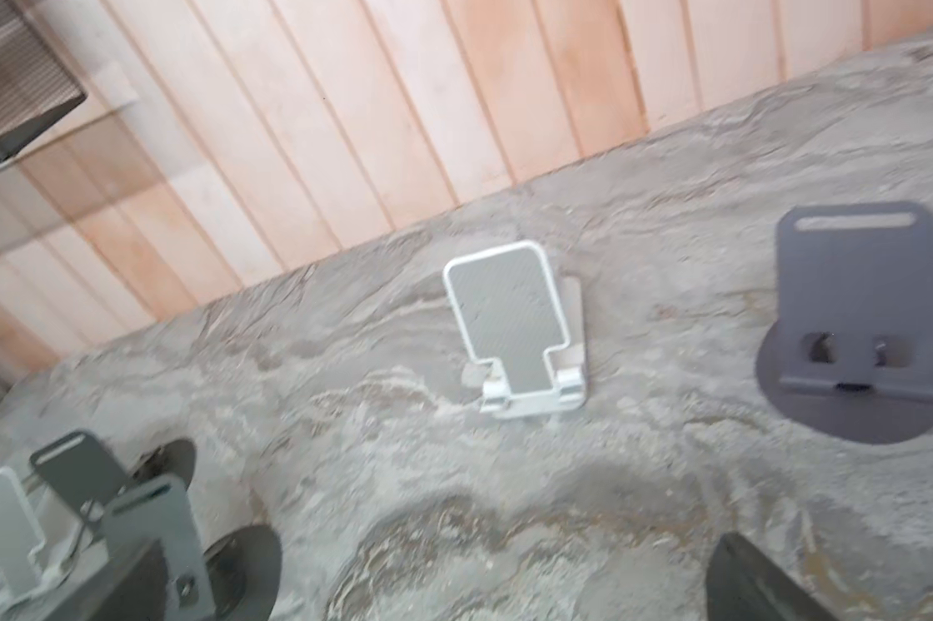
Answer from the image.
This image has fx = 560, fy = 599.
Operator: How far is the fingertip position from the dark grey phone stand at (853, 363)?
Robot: Something like 25.0cm.
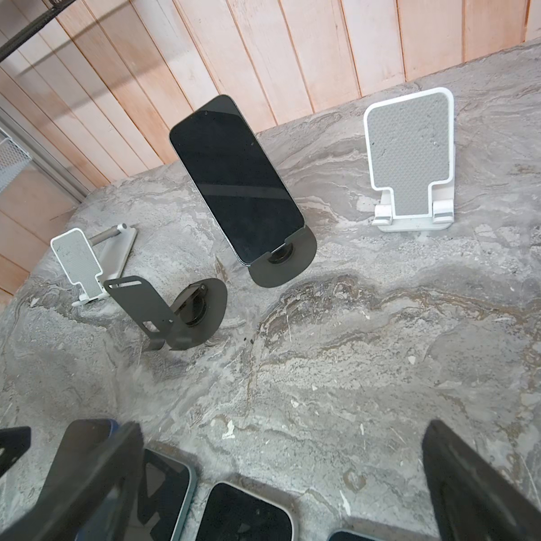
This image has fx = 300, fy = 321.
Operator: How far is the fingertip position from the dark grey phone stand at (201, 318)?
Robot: Something like 25.4cm.
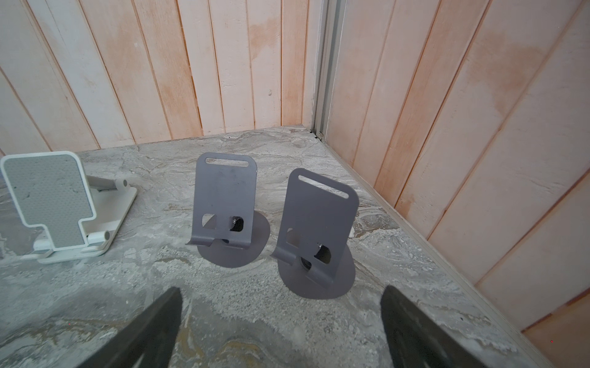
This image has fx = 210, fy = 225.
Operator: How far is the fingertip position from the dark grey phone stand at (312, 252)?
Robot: Something like 9.0cm.
